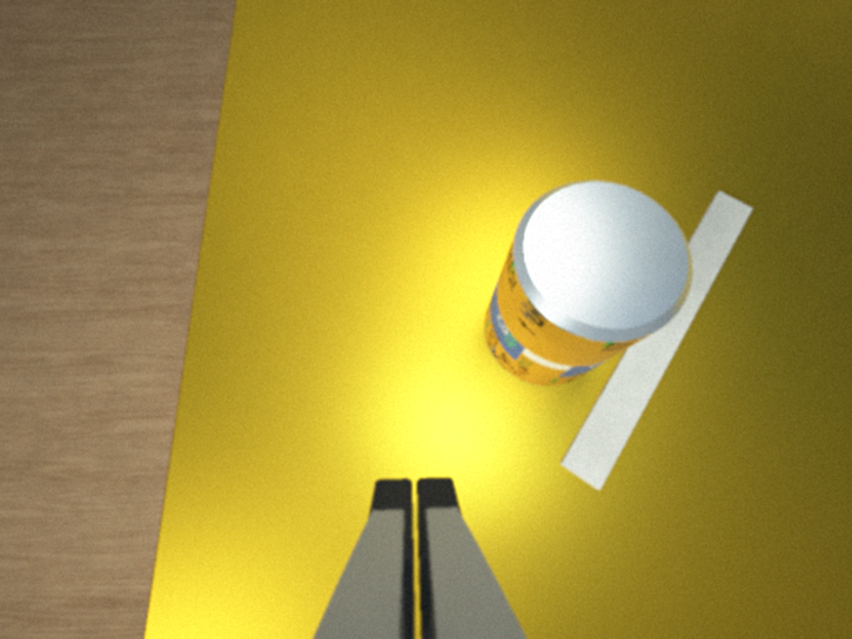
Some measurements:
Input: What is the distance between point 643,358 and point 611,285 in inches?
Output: 4.7 inches
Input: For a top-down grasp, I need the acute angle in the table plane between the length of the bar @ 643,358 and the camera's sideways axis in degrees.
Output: 55 degrees
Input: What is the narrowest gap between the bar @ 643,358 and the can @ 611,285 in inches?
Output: 0.5 inches
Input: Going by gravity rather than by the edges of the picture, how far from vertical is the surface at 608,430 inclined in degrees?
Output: 90 degrees
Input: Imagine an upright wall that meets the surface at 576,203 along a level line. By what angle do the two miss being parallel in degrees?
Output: 90 degrees
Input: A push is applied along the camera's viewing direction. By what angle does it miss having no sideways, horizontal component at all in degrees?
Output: 18 degrees
